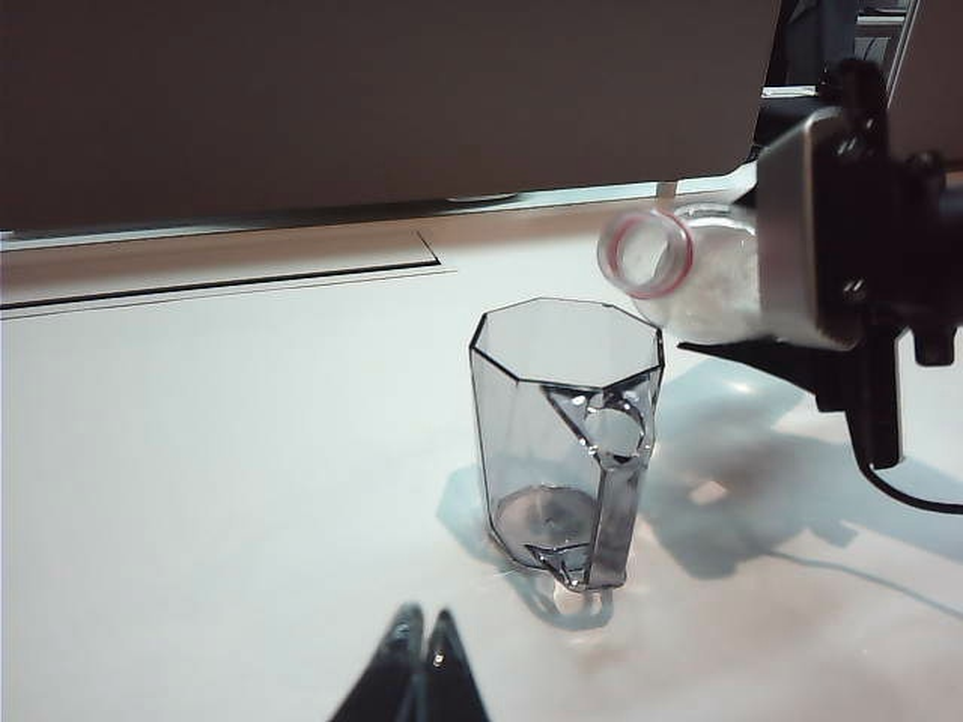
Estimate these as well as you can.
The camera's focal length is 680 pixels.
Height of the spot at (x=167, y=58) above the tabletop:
16.2 cm.
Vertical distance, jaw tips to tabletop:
15.4 cm.
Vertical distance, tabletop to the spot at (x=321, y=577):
0.0 cm.
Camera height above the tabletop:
23.5 cm.
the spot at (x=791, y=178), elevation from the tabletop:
17.3 cm.
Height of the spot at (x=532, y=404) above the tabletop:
9.5 cm.
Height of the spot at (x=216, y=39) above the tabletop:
17.6 cm.
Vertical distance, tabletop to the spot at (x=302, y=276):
0.0 cm.
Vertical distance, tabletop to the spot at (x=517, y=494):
4.8 cm.
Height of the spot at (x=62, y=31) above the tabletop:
18.4 cm.
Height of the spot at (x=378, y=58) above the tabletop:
15.9 cm.
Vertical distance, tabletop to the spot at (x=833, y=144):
18.4 cm.
